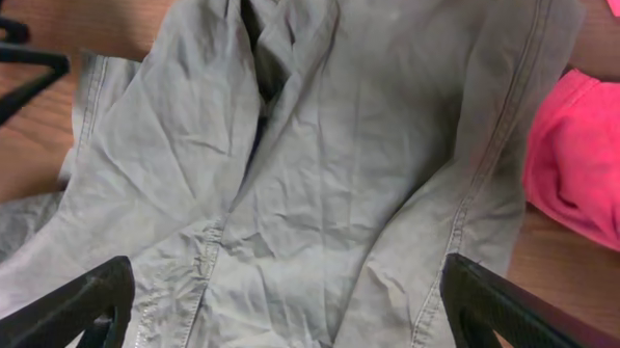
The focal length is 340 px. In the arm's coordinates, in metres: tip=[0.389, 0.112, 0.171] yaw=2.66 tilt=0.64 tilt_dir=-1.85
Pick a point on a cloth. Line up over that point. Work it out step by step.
Cloth: at (572, 162)
Going straight down, the gripper lands at: (318, 246)
Offset right in the picture ≈ 0.182 m
Offset up in the picture ≈ 0.061 m
Picture right, in the arm's axes = (cos(yaw), sin(yaw)) = (cos(2.66), sin(2.66)) = (-0.886, 0.463)
Picture up, in the arm's axes = (-sin(yaw), cos(yaw)) = (-0.463, -0.886)
Move = offset right · picture right + offset up · picture up = 0.182 · (-0.886, 0.463) + 0.061 · (-0.463, -0.886) = (-0.189, 0.030) m
Goal = tip + move = (0.389, 0.112) + (-0.189, 0.030) = (0.200, 0.142) m
Length of the move = √((-0.189)² + 0.030²) = 0.191 m
Lined up before moving (within 0.02 m)? 0.191 ≥ 0.02, so no
